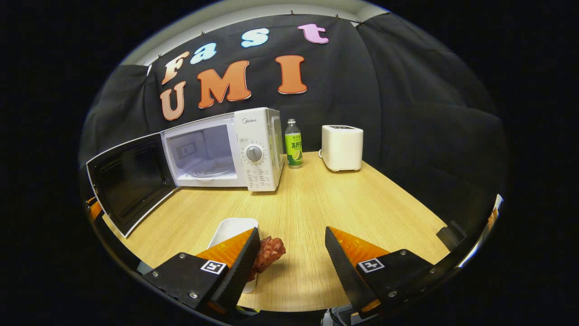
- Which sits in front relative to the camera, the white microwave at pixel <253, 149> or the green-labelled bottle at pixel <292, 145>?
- The white microwave
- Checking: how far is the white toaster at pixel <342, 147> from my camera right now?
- Around 41.9 centimeters
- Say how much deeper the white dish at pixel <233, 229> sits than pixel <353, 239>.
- Around 12.6 centimeters
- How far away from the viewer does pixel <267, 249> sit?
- Around 12.8 centimeters
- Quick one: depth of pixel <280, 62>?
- Around 57.5 centimeters
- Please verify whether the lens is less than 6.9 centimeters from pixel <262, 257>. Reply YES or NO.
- NO
